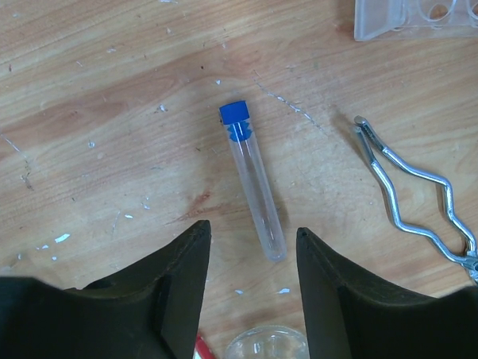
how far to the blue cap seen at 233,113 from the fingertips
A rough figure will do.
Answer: Estimated at 0.06 m.
